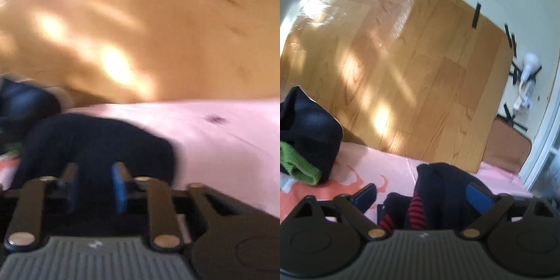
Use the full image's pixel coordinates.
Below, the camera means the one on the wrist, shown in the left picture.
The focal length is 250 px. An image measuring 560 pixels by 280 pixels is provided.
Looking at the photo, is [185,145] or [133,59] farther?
[133,59]

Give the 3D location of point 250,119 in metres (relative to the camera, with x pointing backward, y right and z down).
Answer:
(-0.407, 0.199, -0.032)

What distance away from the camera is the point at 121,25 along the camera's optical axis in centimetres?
46.1

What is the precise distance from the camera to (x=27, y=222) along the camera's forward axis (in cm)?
6.3

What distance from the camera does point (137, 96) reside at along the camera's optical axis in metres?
0.538

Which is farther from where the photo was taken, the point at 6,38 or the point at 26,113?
the point at 6,38

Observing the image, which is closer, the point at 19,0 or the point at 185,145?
the point at 185,145

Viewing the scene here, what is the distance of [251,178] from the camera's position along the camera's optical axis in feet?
0.923

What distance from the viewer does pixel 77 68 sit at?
1.803 feet

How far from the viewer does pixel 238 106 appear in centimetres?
46.0

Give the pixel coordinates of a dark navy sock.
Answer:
(99,143)

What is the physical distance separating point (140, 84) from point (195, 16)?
187 millimetres

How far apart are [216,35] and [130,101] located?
241 millimetres

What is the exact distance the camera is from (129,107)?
1.811ft

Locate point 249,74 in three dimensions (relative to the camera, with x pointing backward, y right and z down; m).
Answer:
(-0.425, 0.213, -0.117)

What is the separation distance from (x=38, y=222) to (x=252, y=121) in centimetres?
41.0

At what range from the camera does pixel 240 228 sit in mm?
66

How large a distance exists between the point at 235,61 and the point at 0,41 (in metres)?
0.601
